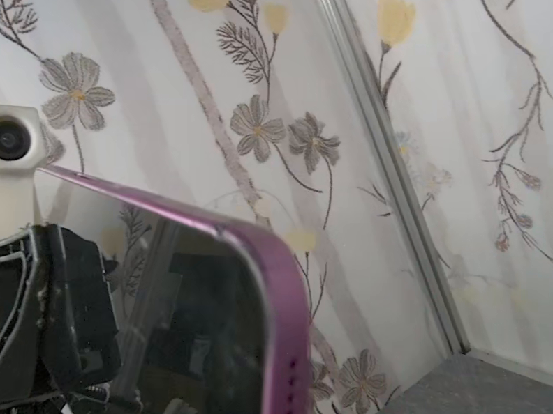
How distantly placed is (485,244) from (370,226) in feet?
0.605

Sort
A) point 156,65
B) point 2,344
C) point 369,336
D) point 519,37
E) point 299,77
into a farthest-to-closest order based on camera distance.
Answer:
point 369,336 → point 299,77 → point 156,65 → point 519,37 → point 2,344

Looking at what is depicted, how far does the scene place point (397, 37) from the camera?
788mm

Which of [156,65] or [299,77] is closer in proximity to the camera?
[156,65]

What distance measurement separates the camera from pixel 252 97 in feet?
2.611

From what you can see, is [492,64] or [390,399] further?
[390,399]

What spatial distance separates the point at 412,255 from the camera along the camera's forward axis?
94.2 cm

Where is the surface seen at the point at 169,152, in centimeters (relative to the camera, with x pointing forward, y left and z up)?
(73.5, 17.1, 7.9)

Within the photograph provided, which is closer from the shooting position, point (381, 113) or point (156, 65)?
point (156, 65)

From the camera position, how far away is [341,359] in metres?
0.882

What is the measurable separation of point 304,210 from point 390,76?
0.820ft

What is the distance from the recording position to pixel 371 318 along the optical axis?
35.78 inches

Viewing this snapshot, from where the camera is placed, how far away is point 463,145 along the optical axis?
0.782m

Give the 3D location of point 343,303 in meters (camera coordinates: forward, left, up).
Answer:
(0.883, -0.116, -0.167)

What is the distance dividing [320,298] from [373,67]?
38.5cm

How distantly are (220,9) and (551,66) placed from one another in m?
0.458

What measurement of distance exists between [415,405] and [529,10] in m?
0.585

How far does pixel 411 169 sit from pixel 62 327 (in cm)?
80.0

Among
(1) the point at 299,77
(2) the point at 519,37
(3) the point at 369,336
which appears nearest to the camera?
(2) the point at 519,37

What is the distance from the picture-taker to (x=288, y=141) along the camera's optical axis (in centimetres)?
82.8

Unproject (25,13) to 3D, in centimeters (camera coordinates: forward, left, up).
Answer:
(63.7, 35.5, 25.6)

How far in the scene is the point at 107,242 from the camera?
0.134 meters

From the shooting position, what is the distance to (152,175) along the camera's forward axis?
0.724 metres
